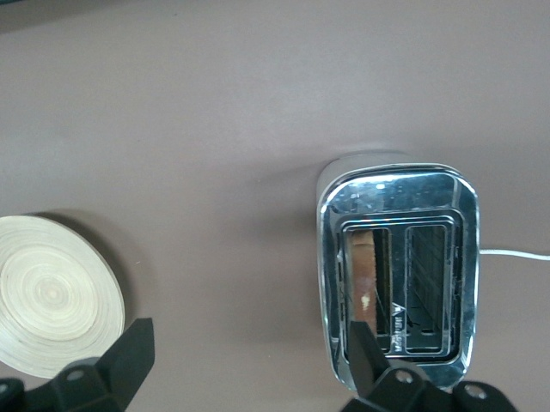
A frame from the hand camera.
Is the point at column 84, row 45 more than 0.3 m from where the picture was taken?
Yes.
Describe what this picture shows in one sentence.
Dark gripper fingers reach into view over a grey surface holding a shiny two-slot toaster with a slice of bread in one slot and a round, pale plate to the left.
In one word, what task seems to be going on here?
Toasting
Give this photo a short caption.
Toaster and round plate from above
